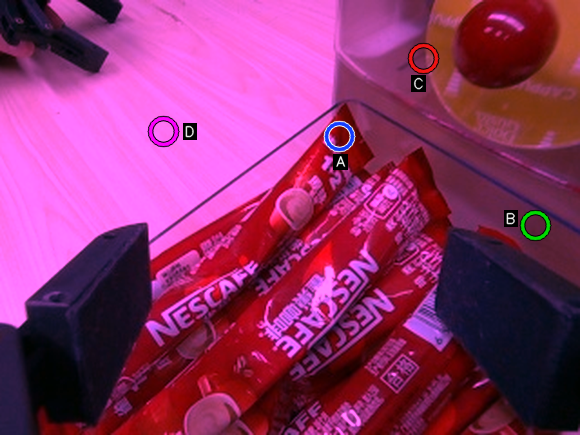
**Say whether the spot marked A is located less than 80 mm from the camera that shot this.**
No.

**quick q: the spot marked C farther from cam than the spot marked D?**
No.

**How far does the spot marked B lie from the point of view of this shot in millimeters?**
129 mm.

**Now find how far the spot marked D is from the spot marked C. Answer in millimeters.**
207 mm.

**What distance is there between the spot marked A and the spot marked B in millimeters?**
71 mm.

